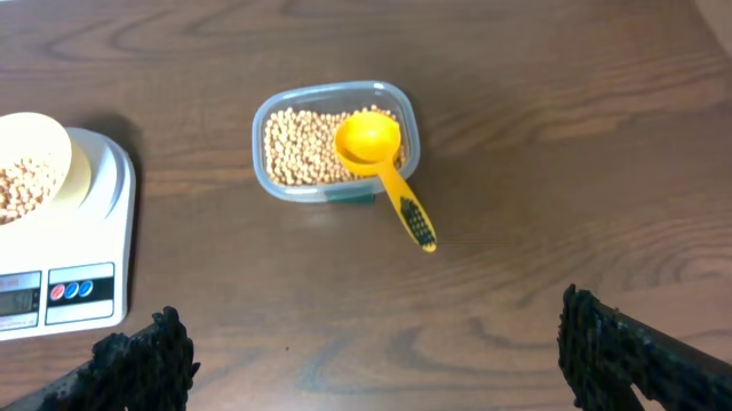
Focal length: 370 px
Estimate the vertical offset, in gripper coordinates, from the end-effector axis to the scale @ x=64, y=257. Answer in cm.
The gripper should go 13.4cm down.
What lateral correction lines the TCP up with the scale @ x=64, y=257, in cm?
I'd say 30.4cm left.
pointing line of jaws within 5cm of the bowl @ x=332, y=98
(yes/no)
yes
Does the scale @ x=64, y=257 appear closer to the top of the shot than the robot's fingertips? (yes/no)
Yes.
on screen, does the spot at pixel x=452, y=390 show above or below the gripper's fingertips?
The spot at pixel x=452, y=390 appears below the gripper's fingertips in the picture.
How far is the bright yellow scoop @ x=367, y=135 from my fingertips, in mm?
I estimate 294mm.
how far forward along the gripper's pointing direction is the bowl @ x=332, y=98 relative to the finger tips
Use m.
Still 0.323m.
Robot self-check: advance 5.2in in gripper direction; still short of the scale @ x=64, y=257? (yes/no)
yes
